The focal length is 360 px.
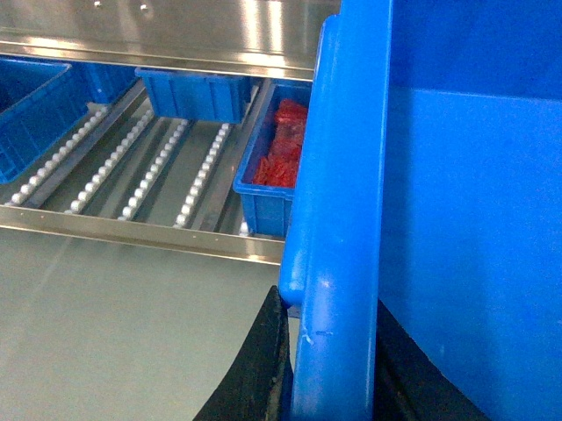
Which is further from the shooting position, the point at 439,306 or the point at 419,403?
the point at 439,306

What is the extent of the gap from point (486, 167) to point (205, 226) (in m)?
0.75

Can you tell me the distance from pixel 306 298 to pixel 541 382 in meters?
0.21

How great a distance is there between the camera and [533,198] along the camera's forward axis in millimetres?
254

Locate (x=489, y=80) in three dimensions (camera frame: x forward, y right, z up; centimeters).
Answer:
(27.4, 15.5, 10.8)

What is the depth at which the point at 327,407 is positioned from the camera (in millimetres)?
63

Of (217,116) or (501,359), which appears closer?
(501,359)

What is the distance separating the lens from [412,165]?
263 millimetres

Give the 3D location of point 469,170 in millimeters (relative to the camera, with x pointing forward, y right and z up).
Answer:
(261, 133, 36)

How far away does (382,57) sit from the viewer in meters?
0.10

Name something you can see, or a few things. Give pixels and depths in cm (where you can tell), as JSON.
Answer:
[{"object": "steel lip", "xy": [133, 231]}, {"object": "blue box", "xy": [194, 92], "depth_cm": 97.6}]

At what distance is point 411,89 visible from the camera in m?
0.29

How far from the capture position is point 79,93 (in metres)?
1.08

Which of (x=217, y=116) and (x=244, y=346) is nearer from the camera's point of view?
(x=244, y=346)

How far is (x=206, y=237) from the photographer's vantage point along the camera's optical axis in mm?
851

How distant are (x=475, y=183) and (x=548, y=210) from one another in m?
0.05

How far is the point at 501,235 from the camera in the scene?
24.5cm

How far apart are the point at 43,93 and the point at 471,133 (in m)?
1.22
